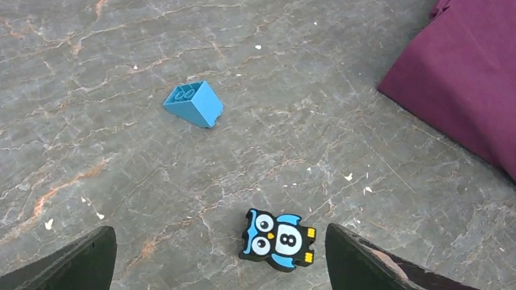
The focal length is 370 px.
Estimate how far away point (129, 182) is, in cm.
37.0
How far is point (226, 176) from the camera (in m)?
0.39
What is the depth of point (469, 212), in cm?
40.7
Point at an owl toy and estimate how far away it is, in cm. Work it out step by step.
Position in the image: (279, 239)
Opposite edges: (242, 235), (309, 246)
Span in pixels = √((309 − 242)² + (246 − 235)²) = 68 px
Physical span ≈ 6.4 cm
Depth = focal length × physical span ÷ span in pixels = 370 × 6.4 ÷ 68 = 34.8 cm
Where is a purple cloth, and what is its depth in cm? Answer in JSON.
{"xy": [479, 77], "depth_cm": 38.8}
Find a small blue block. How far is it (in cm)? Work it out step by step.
Position in the image: (192, 102)
Opposite edges: (187, 119), (205, 81)
Span in pixels = √((205 − 187)² + (119 − 81)²) = 42 px
Physical span ≈ 4.5 cm
Depth = focal length × physical span ÷ span in pixels = 370 × 4.5 ÷ 42 = 39.6 cm
